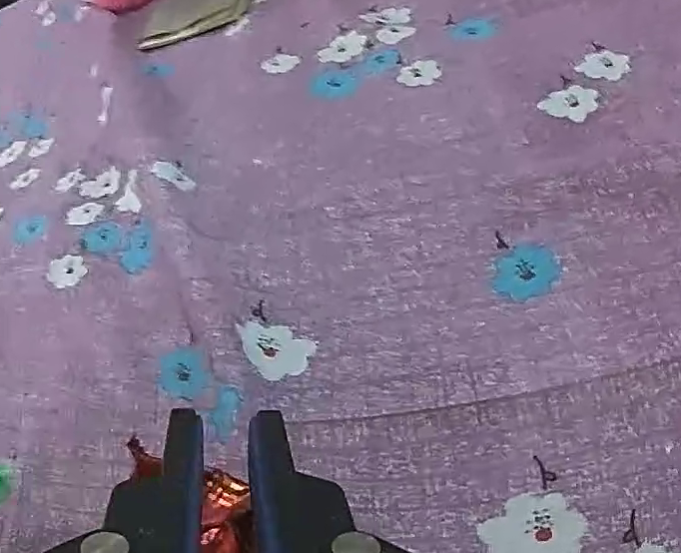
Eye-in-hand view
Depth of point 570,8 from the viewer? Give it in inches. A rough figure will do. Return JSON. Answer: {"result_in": 11}
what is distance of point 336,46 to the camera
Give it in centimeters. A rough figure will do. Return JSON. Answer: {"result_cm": 31}
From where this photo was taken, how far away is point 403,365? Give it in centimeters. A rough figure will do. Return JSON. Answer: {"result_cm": 19}
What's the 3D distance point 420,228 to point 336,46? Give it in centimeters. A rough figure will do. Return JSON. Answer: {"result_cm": 15}
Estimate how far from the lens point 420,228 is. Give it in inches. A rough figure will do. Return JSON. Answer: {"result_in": 9}
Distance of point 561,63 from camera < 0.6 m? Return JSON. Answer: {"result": true}
